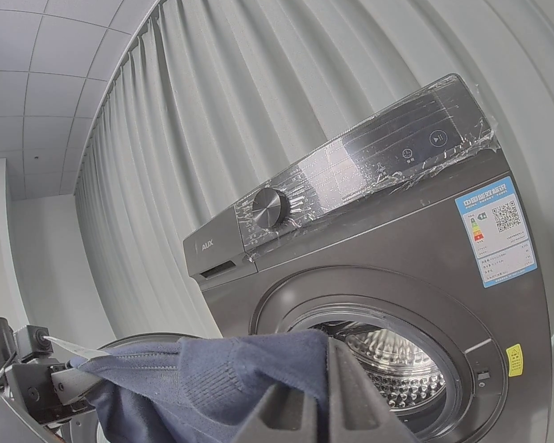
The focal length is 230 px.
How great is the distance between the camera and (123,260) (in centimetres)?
212.8

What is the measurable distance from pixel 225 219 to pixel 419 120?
1.121 ft

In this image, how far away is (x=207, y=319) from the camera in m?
1.386

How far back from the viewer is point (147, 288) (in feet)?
6.100

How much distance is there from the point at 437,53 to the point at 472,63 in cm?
13.7

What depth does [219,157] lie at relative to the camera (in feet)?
3.661

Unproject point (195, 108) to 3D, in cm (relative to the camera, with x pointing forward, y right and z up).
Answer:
(122.3, -47.6, 63.2)

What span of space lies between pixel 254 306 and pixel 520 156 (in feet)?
2.955

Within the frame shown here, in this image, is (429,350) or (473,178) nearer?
(473,178)

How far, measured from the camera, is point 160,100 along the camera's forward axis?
4.534 feet

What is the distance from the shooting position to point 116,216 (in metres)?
2.066

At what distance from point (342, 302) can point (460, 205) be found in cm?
20.8

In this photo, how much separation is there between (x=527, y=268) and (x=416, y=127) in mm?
203

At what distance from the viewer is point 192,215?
128.0cm

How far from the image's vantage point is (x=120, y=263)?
2.203 metres

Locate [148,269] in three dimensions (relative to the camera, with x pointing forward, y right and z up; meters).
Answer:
(1.784, -1.054, -0.384)

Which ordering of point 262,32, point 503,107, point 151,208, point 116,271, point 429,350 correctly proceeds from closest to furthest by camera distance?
point 429,350
point 503,107
point 262,32
point 151,208
point 116,271

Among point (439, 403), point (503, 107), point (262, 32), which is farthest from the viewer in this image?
point (262, 32)

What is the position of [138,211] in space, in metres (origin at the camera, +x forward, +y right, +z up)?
(1.734, -1.097, 0.079)

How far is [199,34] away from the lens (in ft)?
3.865

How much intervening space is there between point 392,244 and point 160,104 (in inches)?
65.32

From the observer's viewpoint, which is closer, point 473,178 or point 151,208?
point 473,178

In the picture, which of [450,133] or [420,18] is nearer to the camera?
[450,133]
